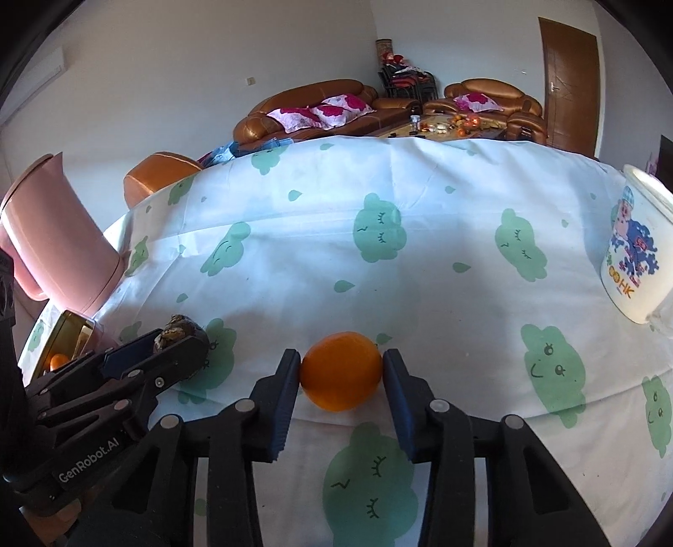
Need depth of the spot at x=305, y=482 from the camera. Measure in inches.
Maybe 3.8 in.
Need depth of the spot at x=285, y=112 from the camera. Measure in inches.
Maybe 74.8 in.
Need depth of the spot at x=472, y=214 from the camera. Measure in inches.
Maybe 7.4 in.
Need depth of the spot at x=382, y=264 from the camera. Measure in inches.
Maybe 7.3 in.
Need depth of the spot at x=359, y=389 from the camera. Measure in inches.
Maybe 4.2 in.
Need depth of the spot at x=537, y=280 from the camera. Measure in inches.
Maybe 5.8 in.
